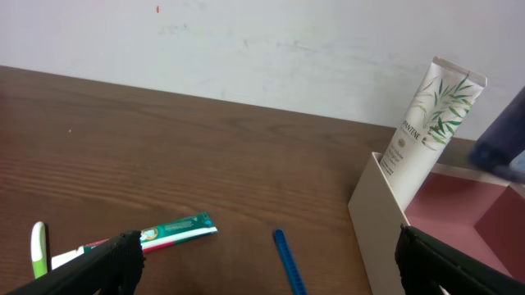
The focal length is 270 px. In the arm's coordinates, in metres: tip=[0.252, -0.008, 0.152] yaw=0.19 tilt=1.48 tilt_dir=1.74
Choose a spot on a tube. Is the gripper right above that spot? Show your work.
Tube: pixel (451, 87)
Where the gripper would land: below the picture
Offset right in the picture ≈ 0.161 m
Offset up in the picture ≈ 0.165 m
Picture right, in the arm's axes = (cos(yaw), sin(yaw)) = (cos(0.19), sin(0.19)) = (0.982, 0.189)
Picture up, in the arm's axes = (-sin(yaw), cos(yaw)) = (-0.189, 0.982)
Move = offset right × picture right + offset up × picture up = 0.161 × (0.982, 0.189) + 0.165 × (-0.189, 0.982) = (0.127, 0.192) m
New position = tip + move = (0.252, -0.008) + (0.127, 0.192) = (0.379, 0.184) m
Distance to move = √(0.127² + 0.192²) = 0.230 m
Lined up (within 0.02 m)? 0.230 ≥ 0.02, so no
